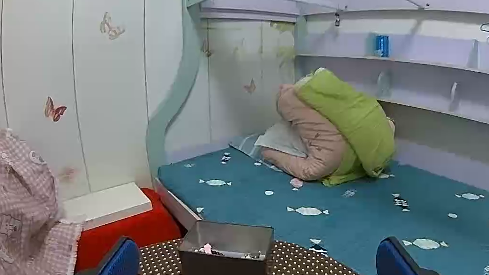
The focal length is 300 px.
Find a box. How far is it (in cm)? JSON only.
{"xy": [245, 273], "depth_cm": 43.6}
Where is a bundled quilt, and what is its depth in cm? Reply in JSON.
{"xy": [343, 126], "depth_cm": 138.4}
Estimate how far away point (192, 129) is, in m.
1.766
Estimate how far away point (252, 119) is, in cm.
201.9
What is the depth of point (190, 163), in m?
1.718
